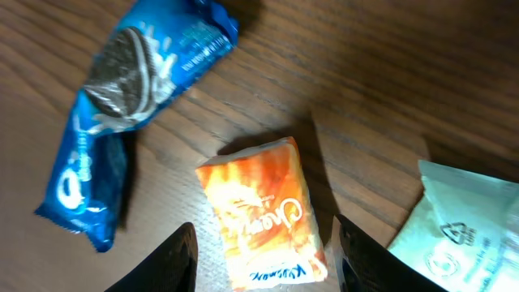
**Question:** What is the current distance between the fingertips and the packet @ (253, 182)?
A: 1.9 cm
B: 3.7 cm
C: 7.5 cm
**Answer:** B

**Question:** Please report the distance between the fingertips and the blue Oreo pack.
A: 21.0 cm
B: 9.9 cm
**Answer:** B

